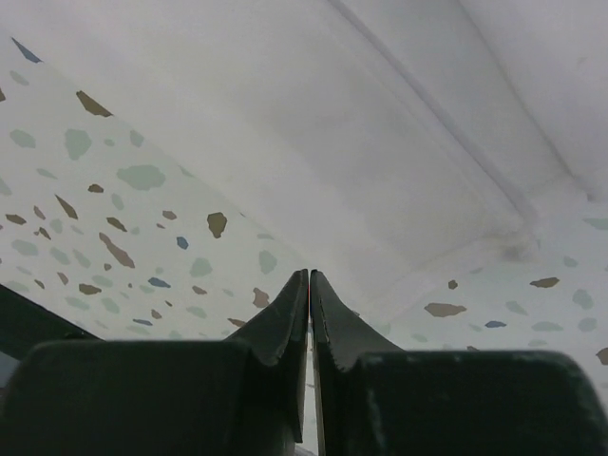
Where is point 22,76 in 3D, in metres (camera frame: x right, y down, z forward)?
(-0.135, -0.073, 0.172)

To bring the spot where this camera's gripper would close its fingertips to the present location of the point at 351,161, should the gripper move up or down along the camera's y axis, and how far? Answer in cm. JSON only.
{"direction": "up", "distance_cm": 5.0}

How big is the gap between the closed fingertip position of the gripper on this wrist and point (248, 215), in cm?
6.7

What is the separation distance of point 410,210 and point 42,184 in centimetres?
20.9

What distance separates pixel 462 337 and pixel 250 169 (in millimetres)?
164

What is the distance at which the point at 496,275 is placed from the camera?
0.640 ft

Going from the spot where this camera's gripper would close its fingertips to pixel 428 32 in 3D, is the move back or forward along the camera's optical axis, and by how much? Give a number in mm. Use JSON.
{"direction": "back", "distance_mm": 18}

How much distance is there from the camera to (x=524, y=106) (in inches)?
5.53

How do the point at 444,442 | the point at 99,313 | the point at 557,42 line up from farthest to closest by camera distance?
the point at 99,313
the point at 557,42
the point at 444,442

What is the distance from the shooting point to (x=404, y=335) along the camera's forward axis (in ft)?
0.79

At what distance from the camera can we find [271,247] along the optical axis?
8.41 inches

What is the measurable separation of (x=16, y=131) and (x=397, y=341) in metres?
0.25

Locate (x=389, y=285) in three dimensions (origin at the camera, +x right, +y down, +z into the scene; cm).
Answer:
(4.5, 3.0, 21.5)

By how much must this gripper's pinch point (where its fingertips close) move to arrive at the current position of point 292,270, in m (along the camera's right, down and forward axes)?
(-0.010, 0.004, 0.073)

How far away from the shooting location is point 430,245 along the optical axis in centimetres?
19.1

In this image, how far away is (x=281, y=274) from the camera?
226 mm

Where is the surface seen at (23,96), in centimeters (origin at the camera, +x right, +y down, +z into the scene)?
(-14.0, -6.7, 17.9)

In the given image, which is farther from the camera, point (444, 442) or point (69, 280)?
point (69, 280)

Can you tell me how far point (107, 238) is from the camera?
0.24 m

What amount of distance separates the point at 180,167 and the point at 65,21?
0.244 feet

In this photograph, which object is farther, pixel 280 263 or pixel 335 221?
pixel 280 263

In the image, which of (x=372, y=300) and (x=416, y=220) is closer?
(x=416, y=220)

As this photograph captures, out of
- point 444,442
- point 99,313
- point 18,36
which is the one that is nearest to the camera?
point 444,442

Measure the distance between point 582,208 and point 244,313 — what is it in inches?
7.98

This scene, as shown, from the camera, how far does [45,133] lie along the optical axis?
19.1 centimetres

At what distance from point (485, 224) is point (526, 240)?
0.02 m

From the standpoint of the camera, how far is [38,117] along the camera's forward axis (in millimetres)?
186
